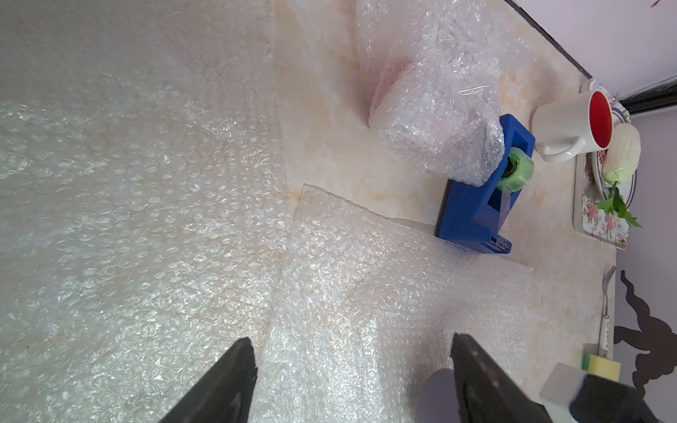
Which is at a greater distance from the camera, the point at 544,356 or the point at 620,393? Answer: the point at 544,356
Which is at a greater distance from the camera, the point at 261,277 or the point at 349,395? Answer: the point at 349,395
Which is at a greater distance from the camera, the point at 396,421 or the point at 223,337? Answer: the point at 396,421
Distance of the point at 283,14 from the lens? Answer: approximately 25.0 cm
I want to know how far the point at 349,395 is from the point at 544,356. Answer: approximately 36.0 cm
